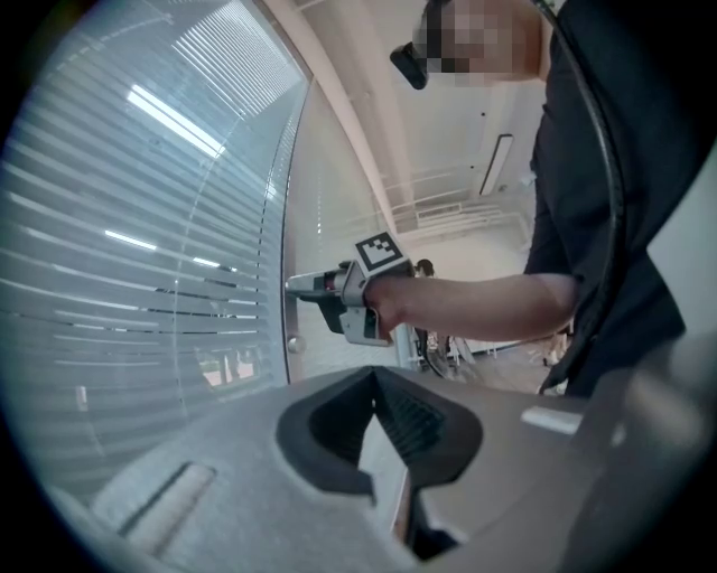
true distance the long strip light located at (497, 165) to the spot at (463, 372) = 9.2 ft
real distance the spot at (409, 281) to the spot at (485, 373) = 8.7 ft
range the spot at (418, 185) to the spot at (299, 290) = 10.0 ft
est. distance the spot at (441, 234) to the spot at (319, 138) = 10.7 ft
sensor-to-long strip light located at (497, 165) distance = 4.8 ft
the spot at (409, 281) depth = 0.7 ft
